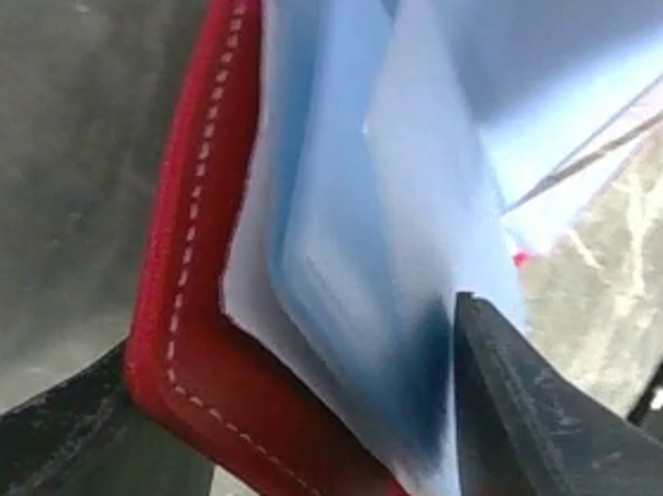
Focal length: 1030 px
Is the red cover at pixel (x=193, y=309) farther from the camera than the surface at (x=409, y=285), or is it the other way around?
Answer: That's the surface at (x=409, y=285).
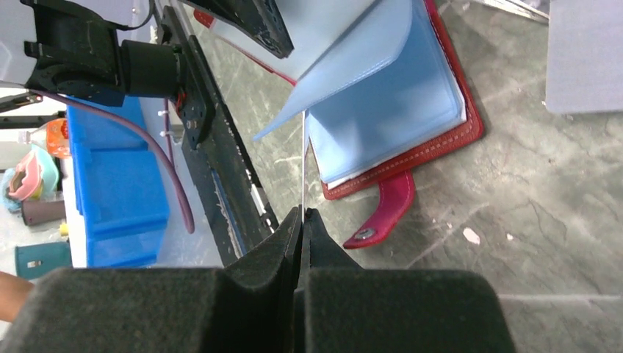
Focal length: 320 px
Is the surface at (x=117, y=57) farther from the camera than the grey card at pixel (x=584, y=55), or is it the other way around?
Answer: That's the surface at (x=117, y=57).
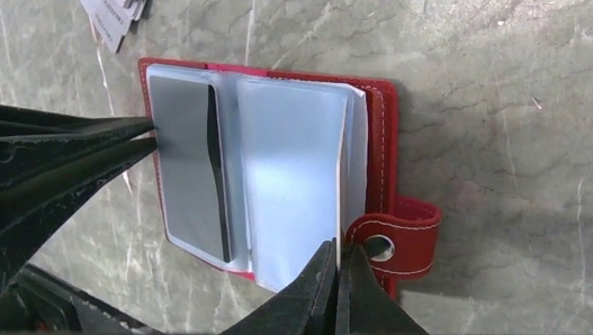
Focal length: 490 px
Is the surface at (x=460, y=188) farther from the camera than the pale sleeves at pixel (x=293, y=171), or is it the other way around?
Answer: That's the pale sleeves at pixel (x=293, y=171).
